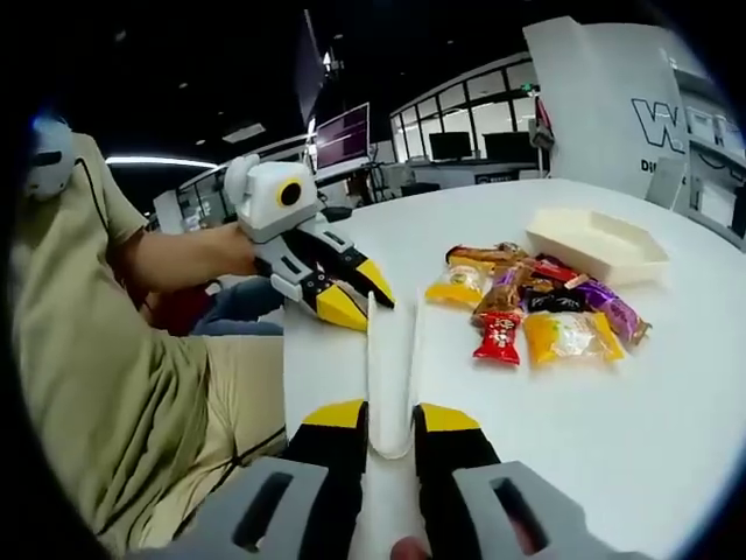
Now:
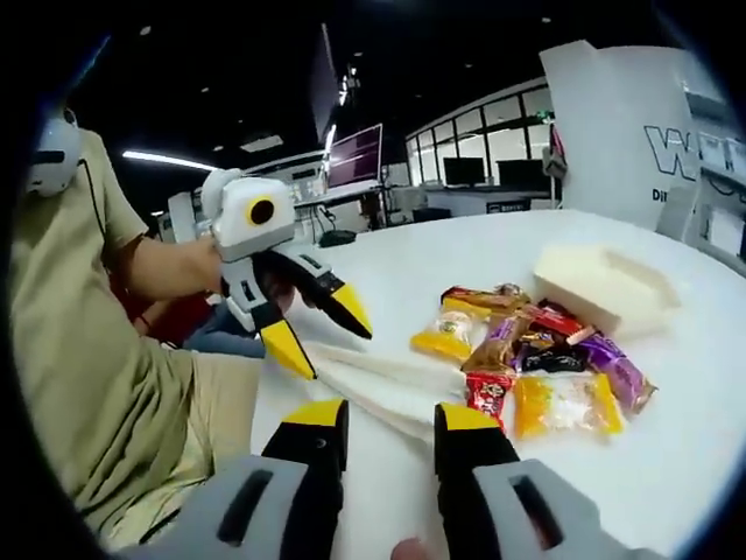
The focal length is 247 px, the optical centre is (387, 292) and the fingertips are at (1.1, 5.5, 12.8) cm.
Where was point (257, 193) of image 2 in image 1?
[285, 176]
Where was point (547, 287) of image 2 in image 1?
[542, 242]
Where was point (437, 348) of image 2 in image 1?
[451, 296]
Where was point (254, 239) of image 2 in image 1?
[283, 220]
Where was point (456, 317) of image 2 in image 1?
[464, 270]
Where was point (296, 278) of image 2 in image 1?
[320, 254]
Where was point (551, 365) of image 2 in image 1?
[554, 306]
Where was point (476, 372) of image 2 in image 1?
[488, 312]
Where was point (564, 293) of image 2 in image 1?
[558, 246]
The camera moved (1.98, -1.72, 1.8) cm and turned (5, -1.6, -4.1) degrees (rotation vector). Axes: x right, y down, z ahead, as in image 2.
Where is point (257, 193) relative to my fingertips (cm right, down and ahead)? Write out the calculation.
Match in image 1: (285, 176)
Lens distortion: too large to triangulate
Depth ≈ 16.9 cm
Right of the camera ≈ -10.6 cm
Down from the camera ≈ -8.1 cm
Offset = (right, down, depth) − fingertips = (-10.6, -8.1, 16.9) − (1.1, 5.5, 12.8) = (-11.7, -13.6, 4.1) cm
Between the fingers? no
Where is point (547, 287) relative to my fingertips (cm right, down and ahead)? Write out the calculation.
Match in image 1: (542, 242)
Lens distortion: too large to triangulate
Depth ≈ 20.9 cm
Right of the camera ≈ 16.0 cm
Down from the camera ≈ -0.5 cm
Offset = (right, down, depth) − fingertips = (16.0, -0.5, 20.9) − (1.1, 5.5, 12.8) = (14.9, -6.0, 8.1) cm
Between the fingers? no
